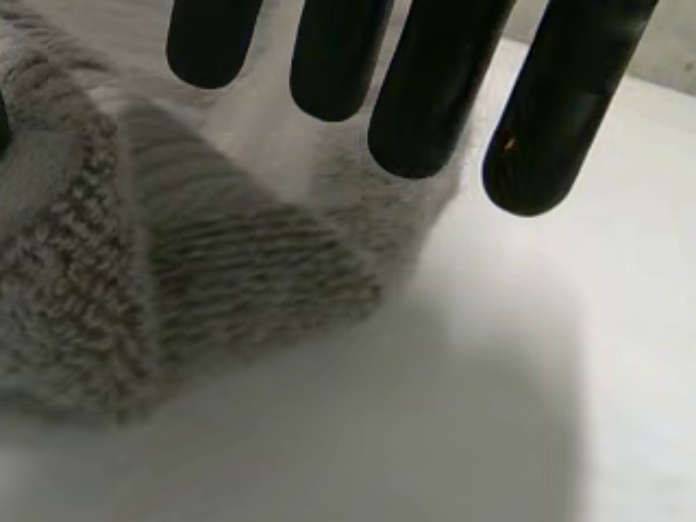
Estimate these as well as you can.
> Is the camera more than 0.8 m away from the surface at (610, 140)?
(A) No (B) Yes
(A) No
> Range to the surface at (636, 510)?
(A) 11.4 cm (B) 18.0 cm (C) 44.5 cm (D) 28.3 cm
(D) 28.3 cm
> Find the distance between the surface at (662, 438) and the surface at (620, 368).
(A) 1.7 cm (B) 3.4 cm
(B) 3.4 cm
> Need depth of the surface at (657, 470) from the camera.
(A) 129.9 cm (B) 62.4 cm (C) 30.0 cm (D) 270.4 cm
(C) 30.0 cm
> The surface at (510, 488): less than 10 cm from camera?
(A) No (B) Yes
(A) No
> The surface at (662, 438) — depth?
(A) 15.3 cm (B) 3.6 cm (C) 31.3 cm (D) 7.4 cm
(C) 31.3 cm
